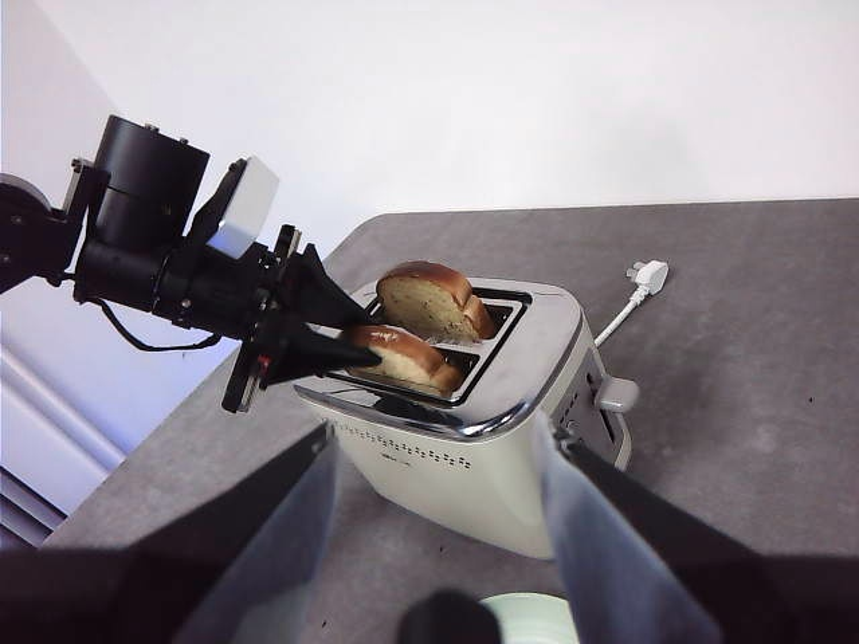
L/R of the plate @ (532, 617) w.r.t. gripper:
Right.
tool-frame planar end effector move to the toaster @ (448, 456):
0.01 metres to the right and 0.17 metres down.
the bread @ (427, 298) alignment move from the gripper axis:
0.01 metres to the left and 0.09 metres down.
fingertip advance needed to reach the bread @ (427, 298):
0.35 metres.
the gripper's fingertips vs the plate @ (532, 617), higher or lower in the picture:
Higher.
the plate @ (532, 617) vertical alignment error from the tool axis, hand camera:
0.30 metres down.
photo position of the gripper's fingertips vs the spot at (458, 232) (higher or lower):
Lower.
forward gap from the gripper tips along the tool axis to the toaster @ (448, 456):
0.25 metres.
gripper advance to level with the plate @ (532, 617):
0.22 metres.
